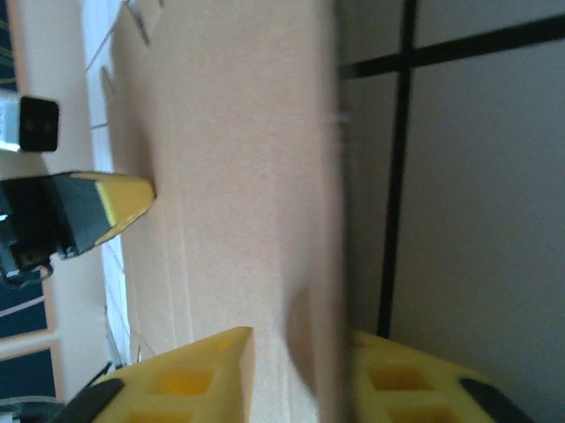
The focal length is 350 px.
Based on this photo, what's the distance between the surface at 449,31 and the surface at 230,341, in mm?
82

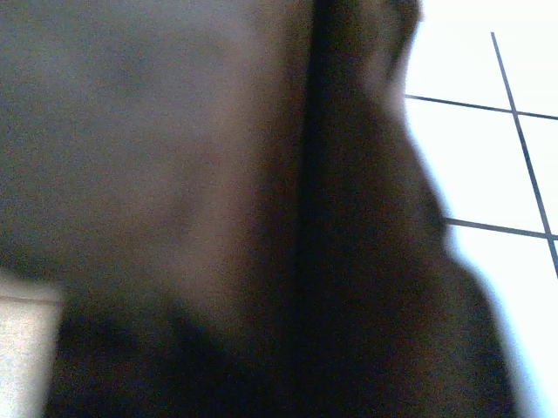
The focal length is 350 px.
Based on this photo, what's the distance between the surface at 394,371 and the surface at 506,128, in mm?
235

